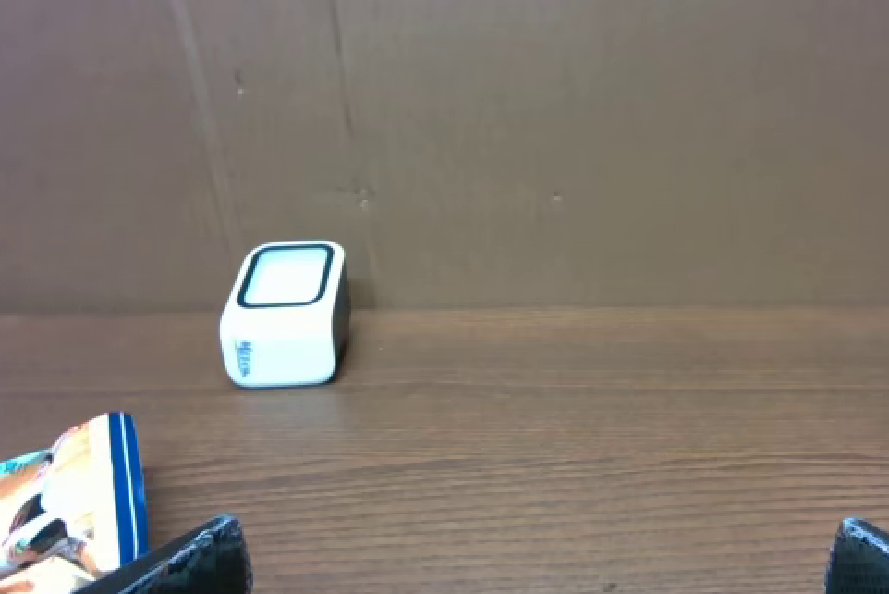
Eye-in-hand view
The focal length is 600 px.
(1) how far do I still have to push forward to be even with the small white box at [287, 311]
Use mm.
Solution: 375 mm
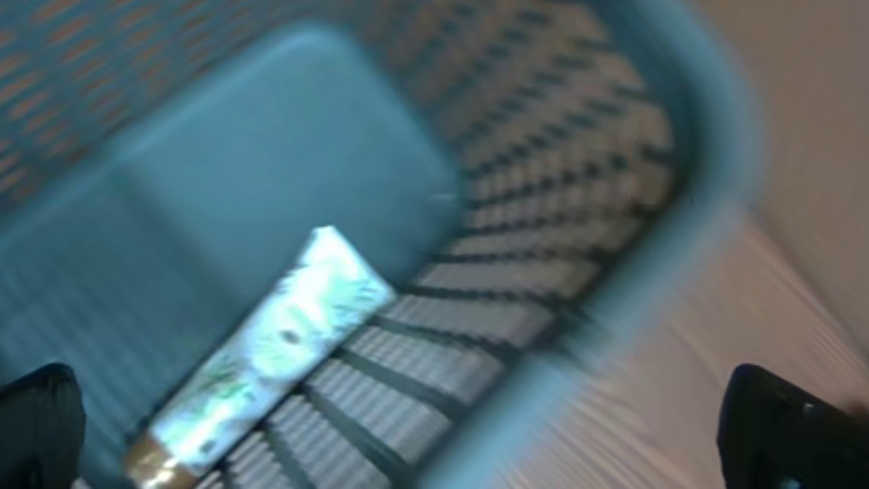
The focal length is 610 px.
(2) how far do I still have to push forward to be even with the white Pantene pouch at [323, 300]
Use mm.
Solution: 298 mm
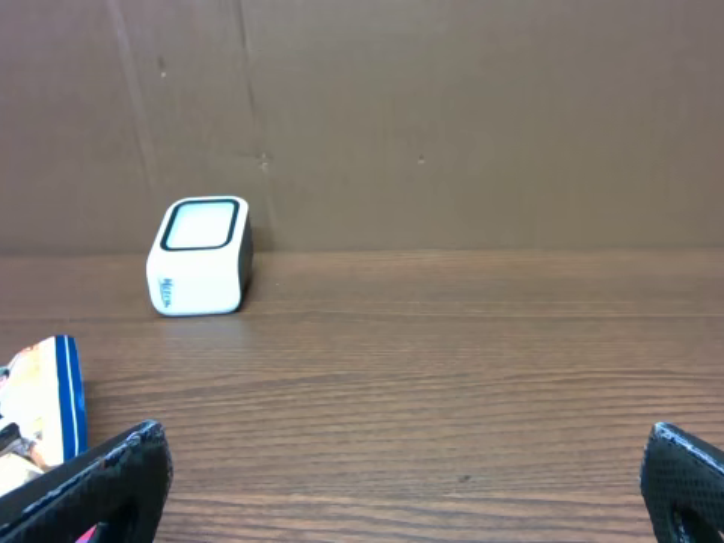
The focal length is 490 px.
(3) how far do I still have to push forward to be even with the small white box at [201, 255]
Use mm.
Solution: 373 mm
